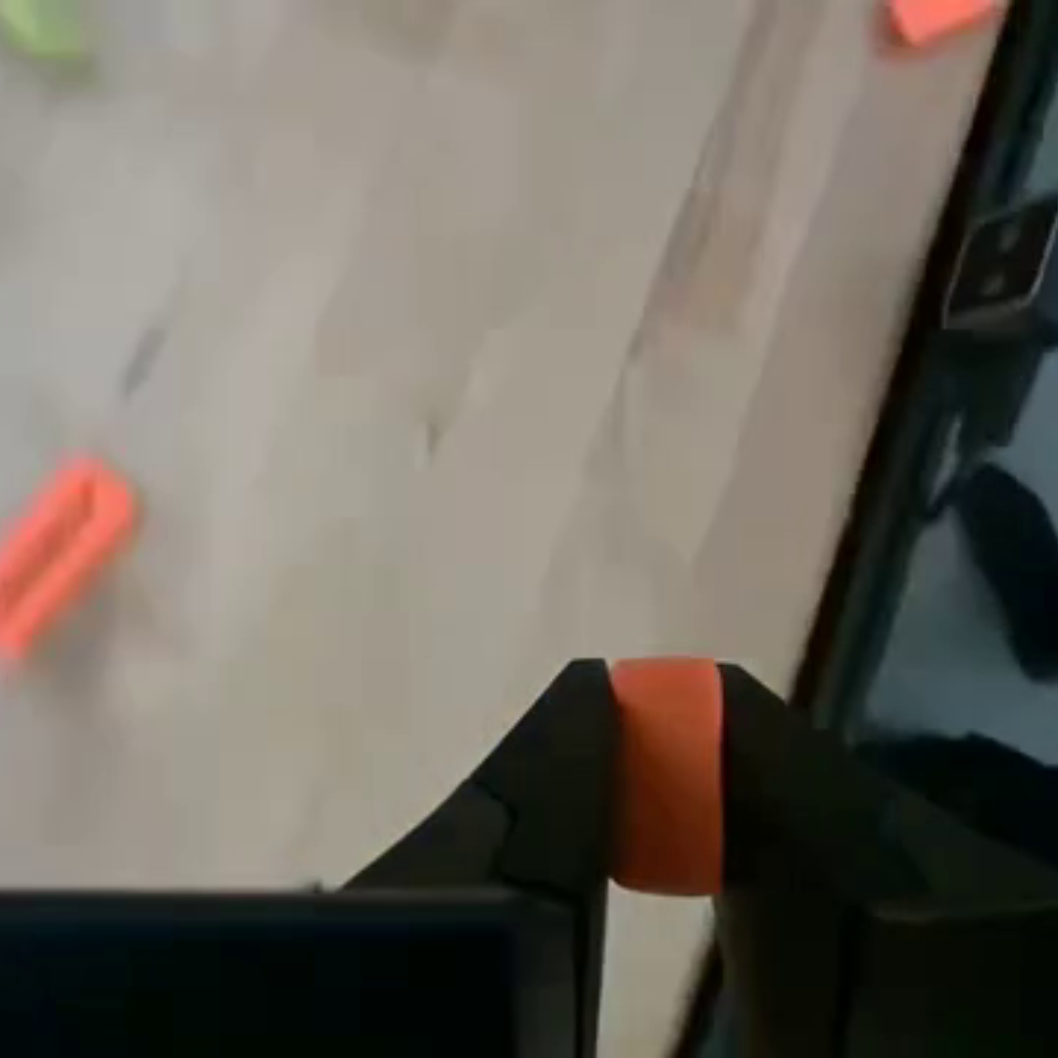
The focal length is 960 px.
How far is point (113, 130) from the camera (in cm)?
28.1
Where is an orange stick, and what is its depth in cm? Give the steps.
Pixel: (665, 771)
Opposite edges: (667, 659), (667, 894)
Apparent span = 894 − 659 = 235 px
Actual span ≈ 2.3 cm
Depth = focal length × actual span / apparent span = 960 × 2.3 / 235 = 9.4 cm
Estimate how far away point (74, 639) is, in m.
0.272
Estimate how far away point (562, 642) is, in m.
0.310
